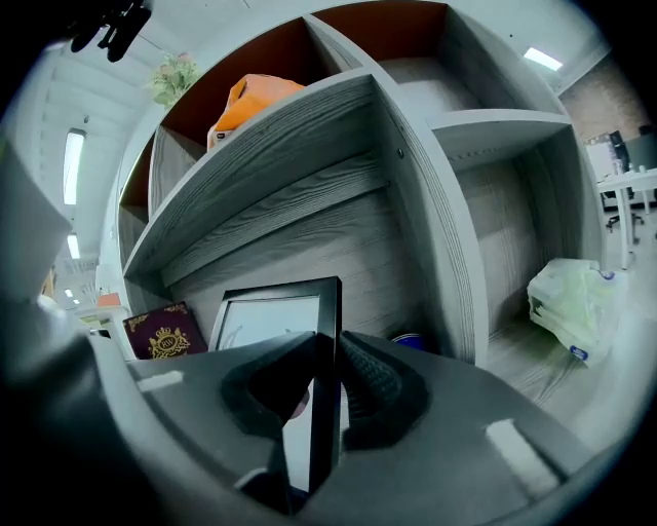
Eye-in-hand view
real distance the point at x=286, y=118 to the point at x=288, y=241 (centimetres) ... 16.8
lens-to-point at x=288, y=241 distance (centimetres) ... 23.9
the point at x=286, y=118 depth from viewpoint (centimetres) ... 10.0
shallower of the point at x=376, y=297 and the point at x=292, y=329 ... point at x=292, y=329
the point at x=223, y=226 distance from viewpoint (centimetres) ... 24.4
depth to the point at x=296, y=321 (centimetres) ... 12.2
